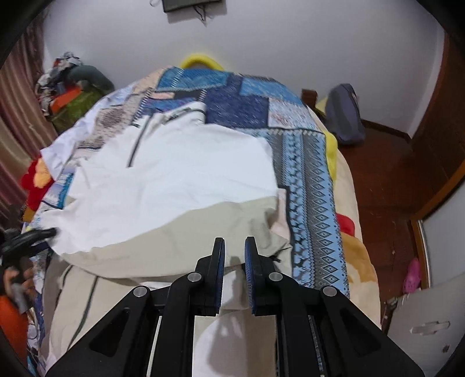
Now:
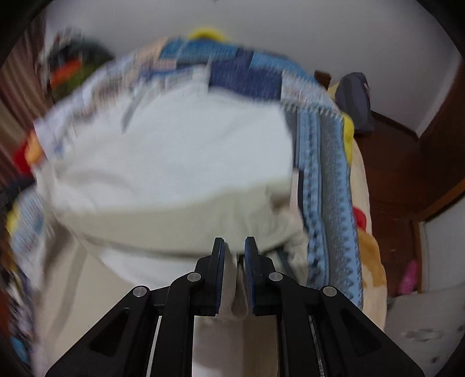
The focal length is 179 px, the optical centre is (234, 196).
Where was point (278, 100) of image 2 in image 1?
[266, 125]
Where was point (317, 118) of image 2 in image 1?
[301, 139]
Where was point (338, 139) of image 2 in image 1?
[321, 155]
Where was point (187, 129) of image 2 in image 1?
[188, 158]
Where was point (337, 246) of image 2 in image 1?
[321, 249]
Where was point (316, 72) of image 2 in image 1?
[303, 90]
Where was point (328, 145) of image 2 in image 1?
[312, 162]
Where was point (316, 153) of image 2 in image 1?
[301, 171]
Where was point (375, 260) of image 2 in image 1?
[363, 259]
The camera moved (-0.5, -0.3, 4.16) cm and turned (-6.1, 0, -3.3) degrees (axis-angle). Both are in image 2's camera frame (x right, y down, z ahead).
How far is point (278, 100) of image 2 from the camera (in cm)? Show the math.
Match in image 1: (266, 125)
Lens distortion: too large to triangulate
Depth ~ 28.5 cm
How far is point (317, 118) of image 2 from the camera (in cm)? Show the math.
Match in image 1: (301, 139)
Lens distortion: too large to triangulate
Depth ~ 25.6 cm
